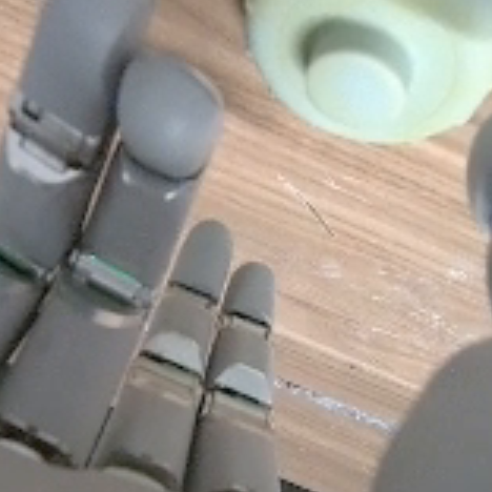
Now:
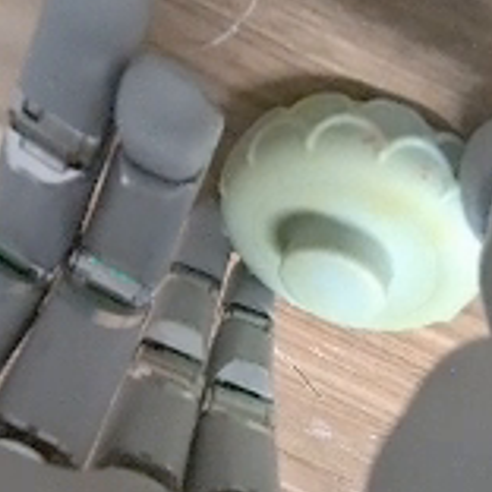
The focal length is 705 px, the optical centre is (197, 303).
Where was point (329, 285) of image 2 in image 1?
[352, 89]
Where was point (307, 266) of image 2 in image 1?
[331, 72]
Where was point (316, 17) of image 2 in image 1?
out of view
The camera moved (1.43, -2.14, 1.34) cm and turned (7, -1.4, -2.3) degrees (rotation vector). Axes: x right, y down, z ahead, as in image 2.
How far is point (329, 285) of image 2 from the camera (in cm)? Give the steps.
Match in image 1: (352, 89)
Lens distortion: small, but non-square pixels can throw off triangulation
Depth ≈ 14.9 cm
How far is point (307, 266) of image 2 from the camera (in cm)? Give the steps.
Match in image 1: (331, 72)
Lens distortion: small, but non-square pixels can throw off triangulation
Depth ≈ 14.8 cm
